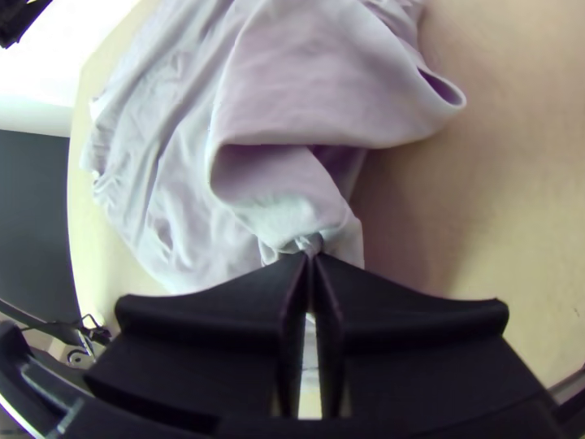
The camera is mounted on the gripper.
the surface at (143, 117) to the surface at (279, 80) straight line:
24.5 cm.
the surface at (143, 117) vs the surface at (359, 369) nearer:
The surface at (359, 369).
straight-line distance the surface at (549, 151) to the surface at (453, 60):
8.2 cm.
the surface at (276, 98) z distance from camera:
12.0 cm.
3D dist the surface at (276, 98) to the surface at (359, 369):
11.5 cm.
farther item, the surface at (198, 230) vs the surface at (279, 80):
The surface at (198, 230).
